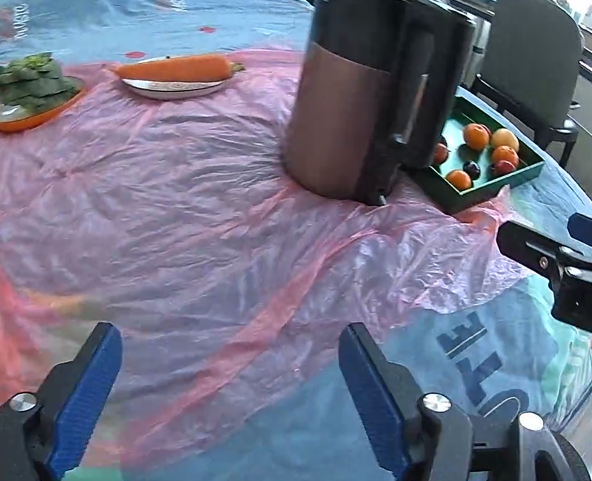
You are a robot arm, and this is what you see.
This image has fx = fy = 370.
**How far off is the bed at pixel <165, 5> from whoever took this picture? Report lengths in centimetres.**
93.7

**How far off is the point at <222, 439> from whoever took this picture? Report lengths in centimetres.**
20.6

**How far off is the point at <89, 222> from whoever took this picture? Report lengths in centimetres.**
30.4

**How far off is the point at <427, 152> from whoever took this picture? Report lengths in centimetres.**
29.8

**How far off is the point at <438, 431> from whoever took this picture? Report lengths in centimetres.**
7.1

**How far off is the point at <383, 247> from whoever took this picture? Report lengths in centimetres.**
34.1

